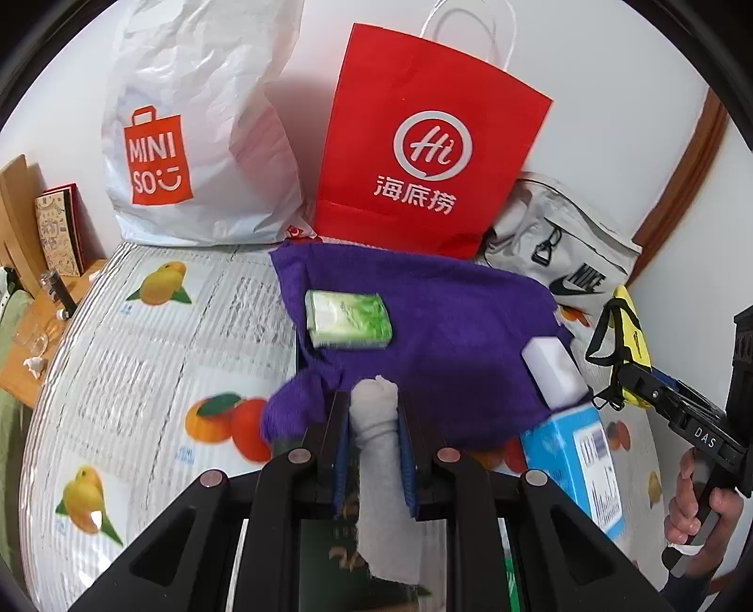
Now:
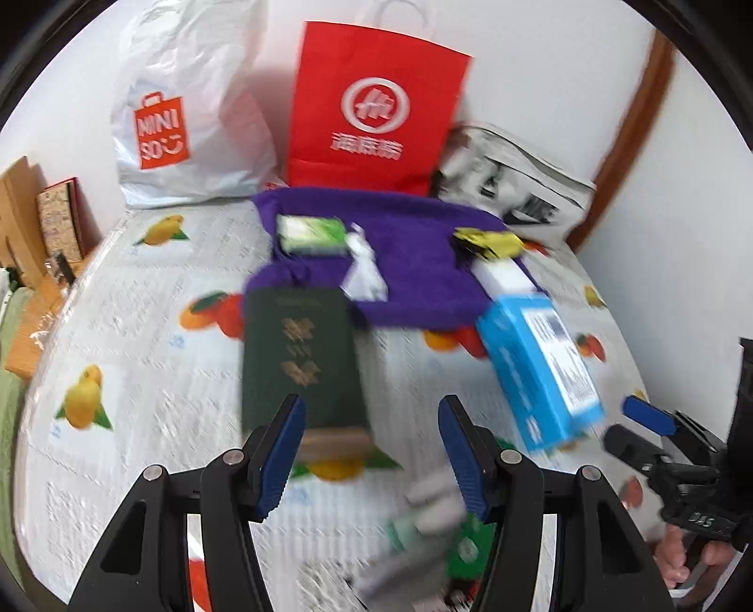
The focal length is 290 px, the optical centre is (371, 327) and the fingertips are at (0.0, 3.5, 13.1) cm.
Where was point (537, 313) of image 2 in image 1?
[586, 433]
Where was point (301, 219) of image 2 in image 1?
[333, 297]
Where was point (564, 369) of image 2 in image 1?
[599, 493]
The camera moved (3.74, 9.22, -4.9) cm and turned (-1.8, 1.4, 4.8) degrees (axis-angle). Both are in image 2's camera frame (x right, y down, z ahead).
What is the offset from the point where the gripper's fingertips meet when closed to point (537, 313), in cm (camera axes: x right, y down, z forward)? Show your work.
Same point in image 1: (586, 433)
Lens distortion: too large to triangulate
Estimated depth ≈ 26.7 cm
Right of the camera ≈ 17.3 cm
Down from the camera ≈ -1.4 cm
From the fingertips = (right, down, depth) - fingertips = (17.3, -1.4, 26.7) - (0.0, 3.5, 13.1) = (17.3, -4.9, 13.6) cm
Between the fingers? no
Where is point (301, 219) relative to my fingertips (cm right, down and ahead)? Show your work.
Same point in image 1: (333, 297)
Lens distortion: too large to triangulate
Estimated depth ≈ 31.5 cm
Right of the camera ≈ -8.2 cm
Down from the camera ≈ -12.6 cm
From the fingertips = (right, down, depth) - fingertips = (-8.2, -12.6, 31.5) - (0.0, 3.5, 13.1) = (-8.2, -16.1, 18.4) cm
Between the fingers? no
